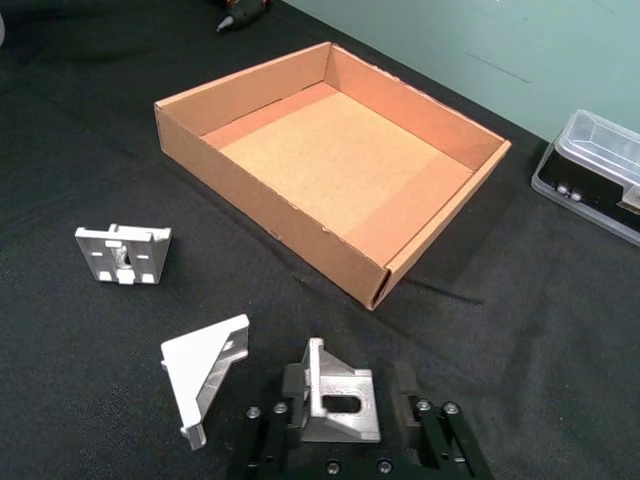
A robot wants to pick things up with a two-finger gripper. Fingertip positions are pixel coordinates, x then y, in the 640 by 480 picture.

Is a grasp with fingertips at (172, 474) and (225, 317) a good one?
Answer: Yes

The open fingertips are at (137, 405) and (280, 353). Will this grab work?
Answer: No

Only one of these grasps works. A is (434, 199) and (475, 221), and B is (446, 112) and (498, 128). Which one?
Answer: A

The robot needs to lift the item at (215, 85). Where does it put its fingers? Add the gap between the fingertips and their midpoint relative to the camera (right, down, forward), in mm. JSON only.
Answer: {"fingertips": [[432, 204], [466, 227]], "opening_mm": 30, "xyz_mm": [98, -19, 297]}

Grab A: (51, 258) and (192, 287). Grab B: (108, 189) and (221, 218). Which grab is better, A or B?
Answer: A

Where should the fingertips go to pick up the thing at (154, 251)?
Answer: [[60, 256], [193, 257]]

